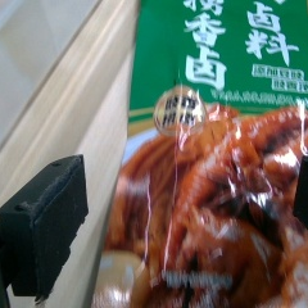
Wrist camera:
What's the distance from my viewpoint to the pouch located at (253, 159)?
11.9 centimeters
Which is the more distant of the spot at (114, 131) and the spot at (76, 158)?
the spot at (114, 131)
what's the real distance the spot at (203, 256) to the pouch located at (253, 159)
4.6 centimeters
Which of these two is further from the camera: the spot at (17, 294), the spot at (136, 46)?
the spot at (136, 46)
